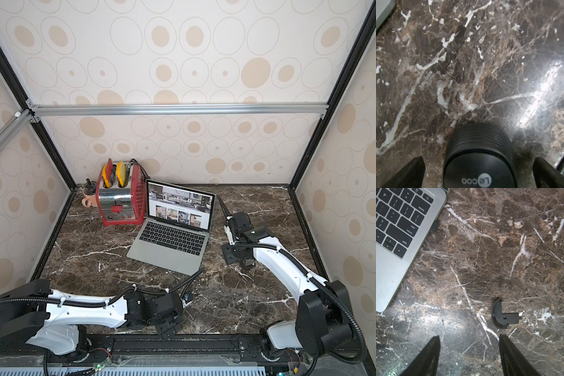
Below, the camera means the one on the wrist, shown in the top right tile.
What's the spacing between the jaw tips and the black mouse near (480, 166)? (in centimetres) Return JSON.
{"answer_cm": 1.8}

